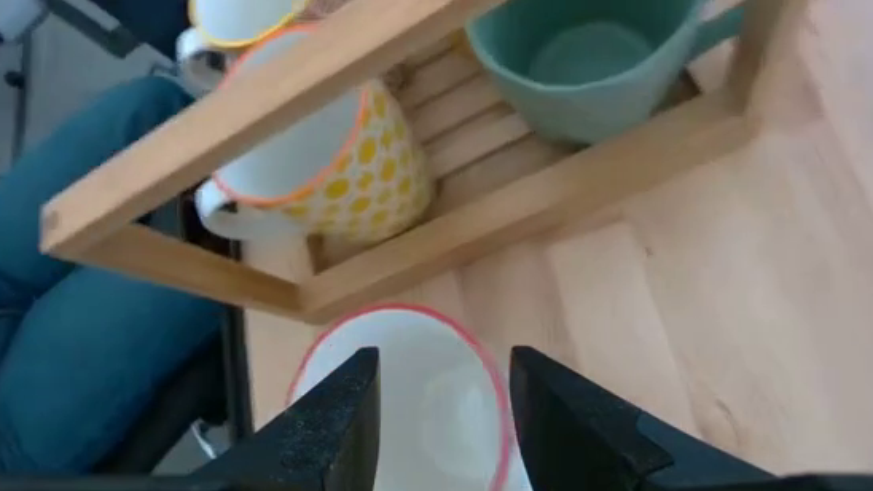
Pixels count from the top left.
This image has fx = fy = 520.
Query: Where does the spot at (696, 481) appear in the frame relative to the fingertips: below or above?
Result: Below.
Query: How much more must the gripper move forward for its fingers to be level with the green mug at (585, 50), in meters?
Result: 0.202 meters.
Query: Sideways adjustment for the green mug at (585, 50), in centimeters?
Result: Right by 8.4 centimeters.
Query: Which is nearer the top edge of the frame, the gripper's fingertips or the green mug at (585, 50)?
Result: The green mug at (585, 50).
